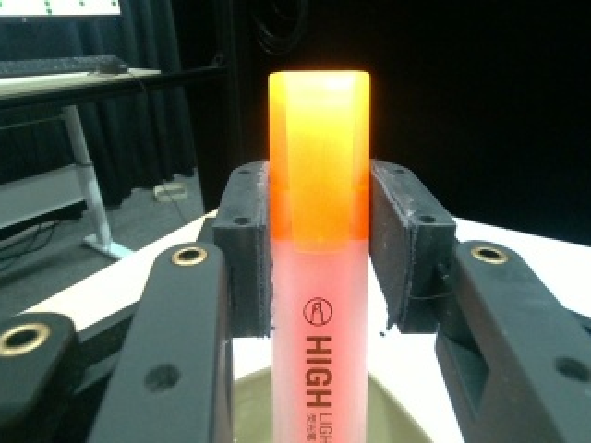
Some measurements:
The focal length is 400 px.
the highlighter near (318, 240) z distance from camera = 0.09 m
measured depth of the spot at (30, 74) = 1.14 m
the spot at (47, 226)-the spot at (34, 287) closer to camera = The spot at (34, 287)
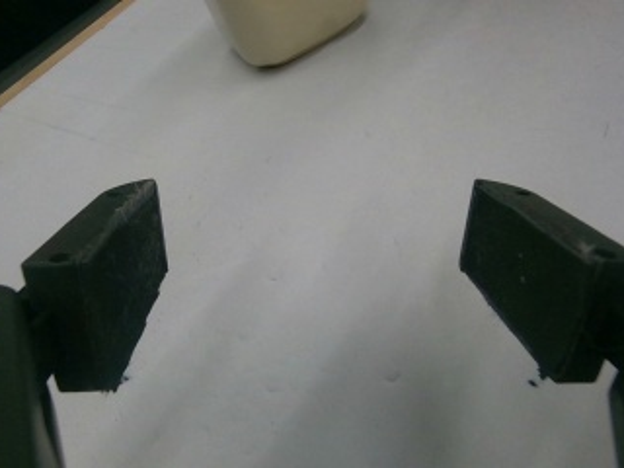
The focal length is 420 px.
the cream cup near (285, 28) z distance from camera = 0.22 m
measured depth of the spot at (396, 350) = 0.13 m
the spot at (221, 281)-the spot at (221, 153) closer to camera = The spot at (221, 281)
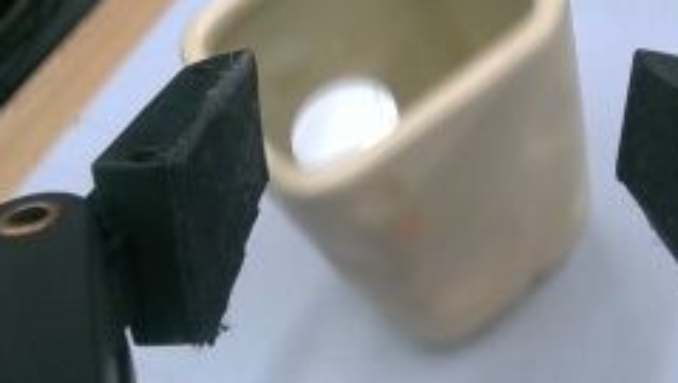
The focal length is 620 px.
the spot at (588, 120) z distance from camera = 0.23 m
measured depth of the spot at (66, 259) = 0.07 m
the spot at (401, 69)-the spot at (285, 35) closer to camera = The spot at (285, 35)
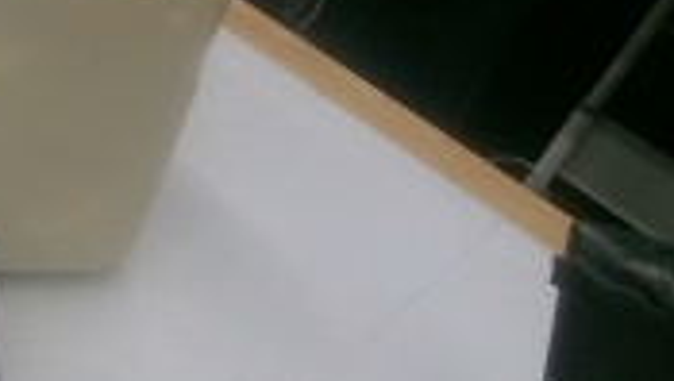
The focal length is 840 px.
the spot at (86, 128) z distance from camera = 0.23 m
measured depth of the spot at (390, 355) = 0.31 m
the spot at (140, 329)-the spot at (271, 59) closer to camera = The spot at (140, 329)
